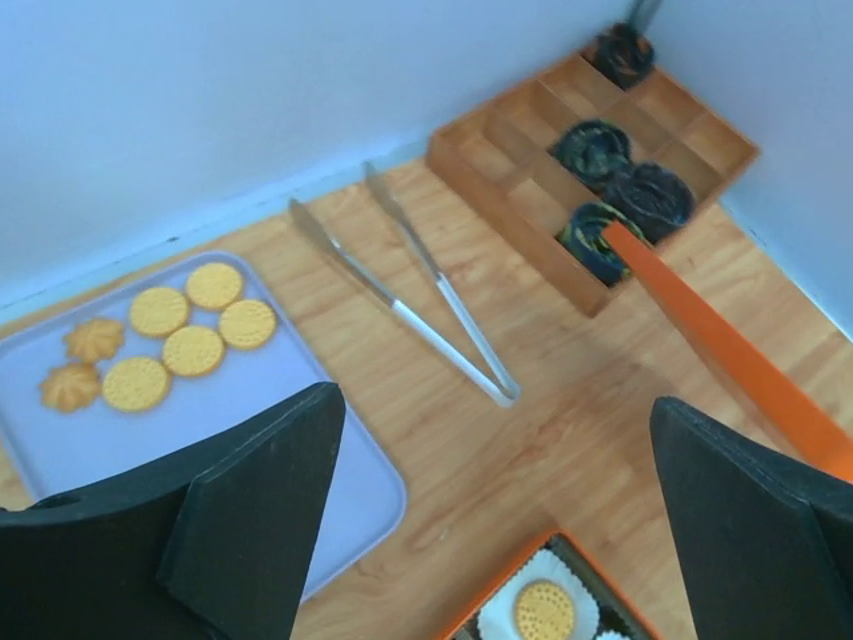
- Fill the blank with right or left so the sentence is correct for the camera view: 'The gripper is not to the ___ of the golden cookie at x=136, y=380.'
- left
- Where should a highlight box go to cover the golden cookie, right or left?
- left
